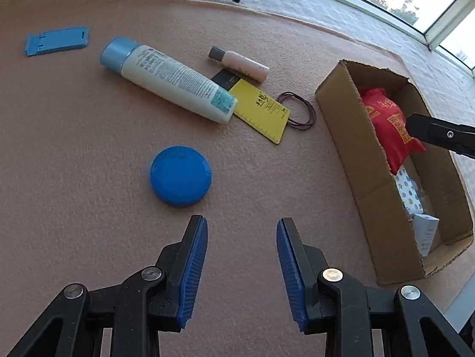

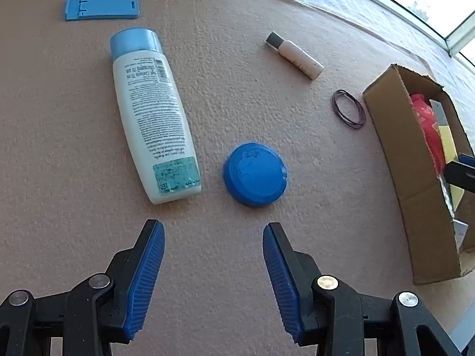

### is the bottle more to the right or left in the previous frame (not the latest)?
Left

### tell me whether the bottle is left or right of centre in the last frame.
Left

